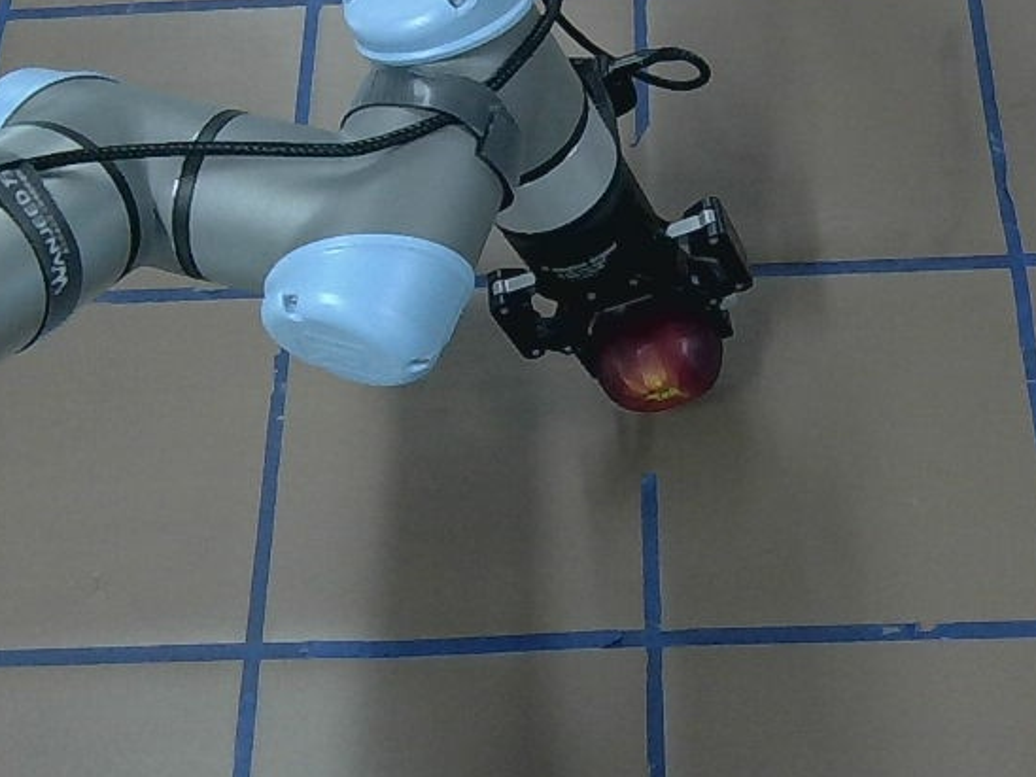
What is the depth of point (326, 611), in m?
0.801
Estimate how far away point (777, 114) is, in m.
0.934
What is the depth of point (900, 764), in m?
0.748
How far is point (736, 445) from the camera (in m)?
0.832
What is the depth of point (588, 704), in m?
0.772
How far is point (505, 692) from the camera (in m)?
0.774
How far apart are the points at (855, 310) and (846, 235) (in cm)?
5.8
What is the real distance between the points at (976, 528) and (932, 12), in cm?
37.8
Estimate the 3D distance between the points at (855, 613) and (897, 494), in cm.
7.7
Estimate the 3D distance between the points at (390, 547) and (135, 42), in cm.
44.3
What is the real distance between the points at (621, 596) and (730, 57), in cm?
39.3
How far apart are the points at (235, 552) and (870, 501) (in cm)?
39.6
